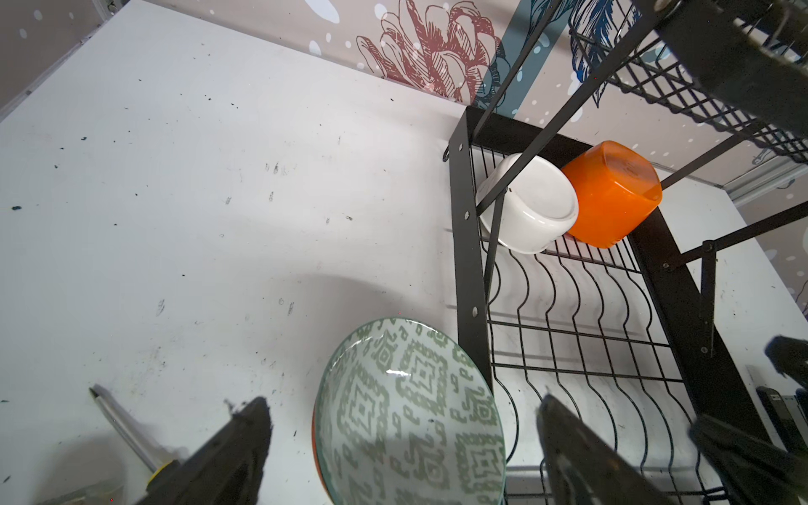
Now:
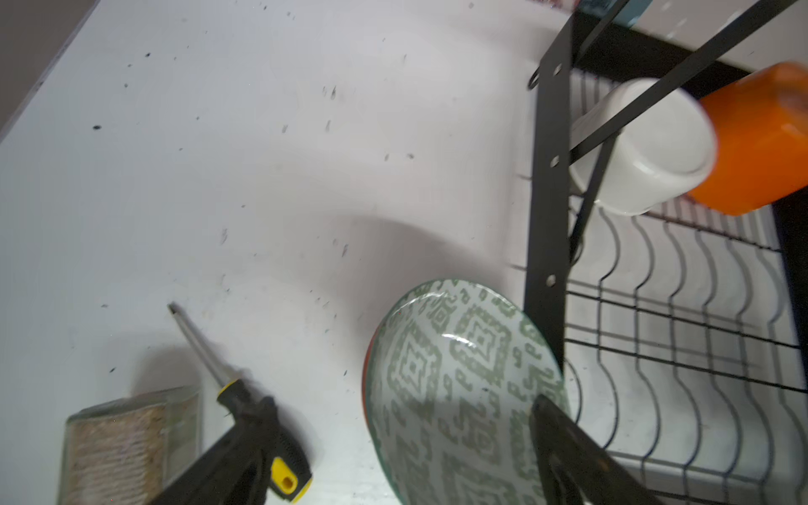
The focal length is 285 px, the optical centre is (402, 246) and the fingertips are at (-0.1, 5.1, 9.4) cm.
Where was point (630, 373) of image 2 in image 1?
[553, 386]
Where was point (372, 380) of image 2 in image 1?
[321, 426]
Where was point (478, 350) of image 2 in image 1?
[421, 384]
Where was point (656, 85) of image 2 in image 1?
[524, 154]
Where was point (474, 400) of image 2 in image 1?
[422, 432]
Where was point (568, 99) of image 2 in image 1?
[473, 168]
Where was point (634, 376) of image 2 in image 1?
[557, 388]
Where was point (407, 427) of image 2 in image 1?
[359, 469]
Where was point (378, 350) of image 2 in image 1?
[326, 393]
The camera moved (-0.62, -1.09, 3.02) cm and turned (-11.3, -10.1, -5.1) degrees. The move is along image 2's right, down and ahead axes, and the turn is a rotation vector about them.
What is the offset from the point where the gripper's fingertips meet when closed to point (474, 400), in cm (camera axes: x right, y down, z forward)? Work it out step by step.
Match in image 1: (422, 432)
Lens distortion: small
Corrected for the turn = (422, 432) rotated by (11.3, 10.1, 5.1) degrees = (456, 366)
Parallax in y = 366 − 400 = -34 px
Pixels from centre = 366 − 246 = 120 px
Depth = (focal length × move down − pixels from centre × move ahead) ÷ parallax = (285 × (-1.09) − 120 × 3.02) ÷ (-34) = (-310.65 − 362.4) ÷ (-34) = -673.05 ÷ (-34) = 19.8 cm
Right of the camera ≈ 5.1 cm
Down from the camera ≈ 10.0 cm
From the fingertips = (right, down, depth) − fingertips = (5.1, 10.0, 19.8) − (-0.1, 5.1, 9.4) = (5.2, 4.9, 10.4) cm
Is that point where the fingertips would close? no
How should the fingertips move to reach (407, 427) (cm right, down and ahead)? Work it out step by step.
Match in image 1: (359, 469)
Lens distortion: small
Corrected for the turn = (359, 469) rotated by (11.3, 10.1, 5.1) degrees = (397, 385)
Parallax in y = 385 − 427 = -42 px
Pixels from centre = 385 − 246 = 139 px
Depth = (focal length × move down − pixels from centre × move ahead) ÷ parallax = (285 × (-1.09) − 139 × 3.02) ÷ (-42) = (-310.65 − 419.78) ÷ (-42) = -730.43 ÷ (-42) = 17.4 cm
Right of the camera ≈ 0.3 cm
Down from the camera ≈ 10.4 cm
From the fingertips = (right, down, depth) − fingertips = (0.3, 10.4, 17.4) − (-0.1, 5.1, 9.4) = (0.4, 5.3, 8.0) cm
Is that point where the fingertips would close? no
